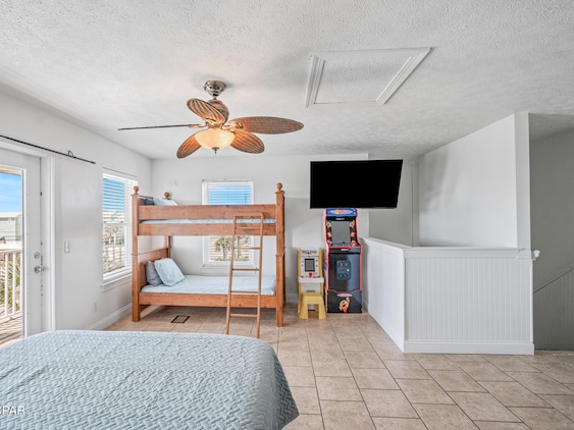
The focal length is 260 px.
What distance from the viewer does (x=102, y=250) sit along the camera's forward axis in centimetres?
332

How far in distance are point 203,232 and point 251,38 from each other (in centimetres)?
248

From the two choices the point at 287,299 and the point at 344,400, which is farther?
the point at 287,299

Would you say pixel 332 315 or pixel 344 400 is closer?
pixel 344 400

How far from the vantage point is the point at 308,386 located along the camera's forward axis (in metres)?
2.20

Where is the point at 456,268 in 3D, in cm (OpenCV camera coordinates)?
(177, 56, 280)

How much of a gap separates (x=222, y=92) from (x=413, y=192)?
4.02 meters

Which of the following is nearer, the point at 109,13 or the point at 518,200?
the point at 109,13

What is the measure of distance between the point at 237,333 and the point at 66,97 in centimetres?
297

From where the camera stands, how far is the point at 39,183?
8.43 ft

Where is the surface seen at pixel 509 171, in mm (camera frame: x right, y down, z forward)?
(2347, -460, 2844)

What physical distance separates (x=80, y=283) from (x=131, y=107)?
2.09 m

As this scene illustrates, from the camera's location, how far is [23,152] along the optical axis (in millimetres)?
2383

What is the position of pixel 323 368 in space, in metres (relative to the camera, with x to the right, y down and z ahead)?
(0.34, 1.45, 2.48)

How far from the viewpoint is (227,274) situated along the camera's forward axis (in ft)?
14.8

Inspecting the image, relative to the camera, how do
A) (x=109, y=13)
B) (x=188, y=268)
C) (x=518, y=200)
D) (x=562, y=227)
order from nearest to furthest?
(x=109, y=13) → (x=518, y=200) → (x=562, y=227) → (x=188, y=268)

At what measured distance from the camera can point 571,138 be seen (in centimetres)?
338

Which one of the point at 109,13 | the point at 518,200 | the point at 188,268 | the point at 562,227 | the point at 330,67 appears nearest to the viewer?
the point at 109,13

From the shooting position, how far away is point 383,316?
336 centimetres

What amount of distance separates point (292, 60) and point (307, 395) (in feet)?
8.22

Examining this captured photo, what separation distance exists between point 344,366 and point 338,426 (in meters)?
0.76

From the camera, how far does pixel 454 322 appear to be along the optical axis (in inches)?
110

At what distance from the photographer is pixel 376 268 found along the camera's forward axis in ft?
11.9
